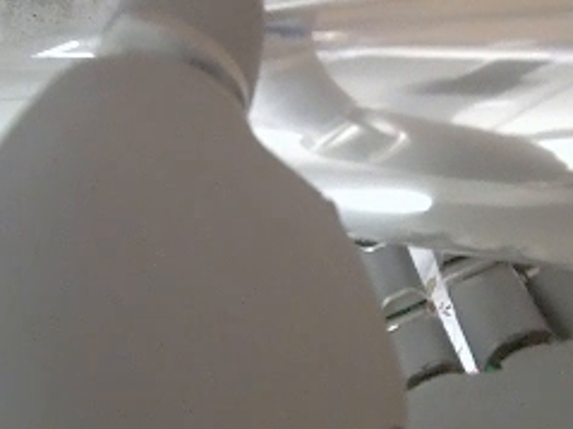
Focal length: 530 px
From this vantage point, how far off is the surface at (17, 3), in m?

Approx. 0.782 metres.

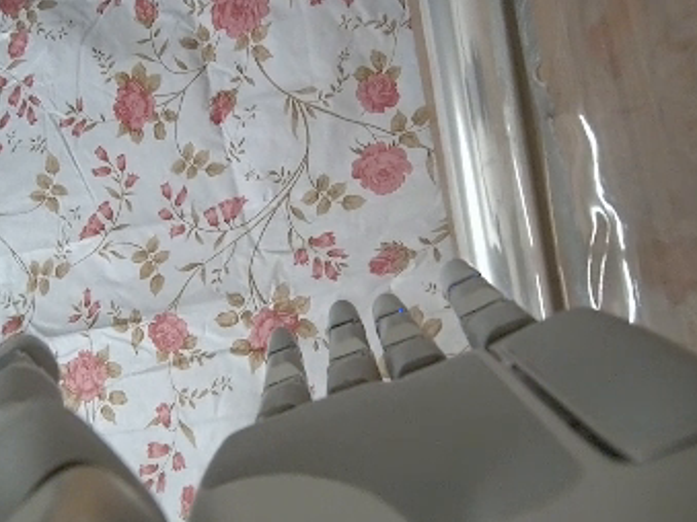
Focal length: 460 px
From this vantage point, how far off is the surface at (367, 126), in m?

Approx. 0.551 metres.

